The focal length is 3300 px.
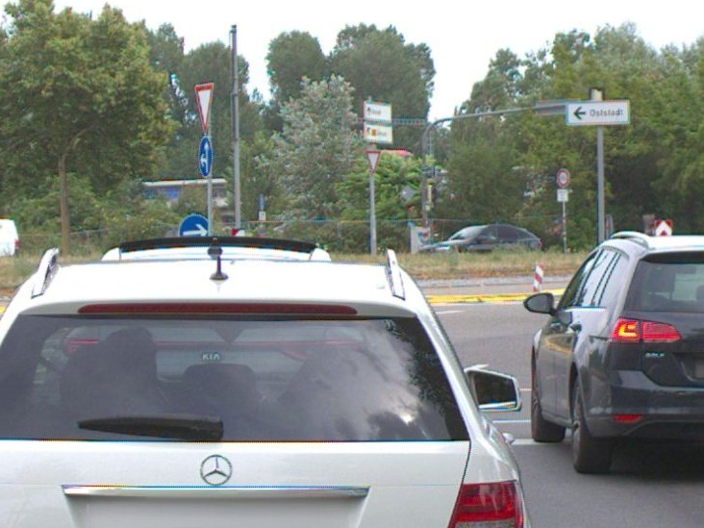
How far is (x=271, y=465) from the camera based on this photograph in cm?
832

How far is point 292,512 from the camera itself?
27.2ft

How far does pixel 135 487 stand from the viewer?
326 inches

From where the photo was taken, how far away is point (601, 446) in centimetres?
2035

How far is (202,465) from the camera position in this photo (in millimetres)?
8317

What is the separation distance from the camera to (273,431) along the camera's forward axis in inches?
328

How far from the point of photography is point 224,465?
8.31 m

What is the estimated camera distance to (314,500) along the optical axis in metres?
8.29

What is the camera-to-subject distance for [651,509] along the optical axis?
17827 millimetres

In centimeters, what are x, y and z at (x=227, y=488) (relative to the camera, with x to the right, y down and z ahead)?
(-31, 56, 829)
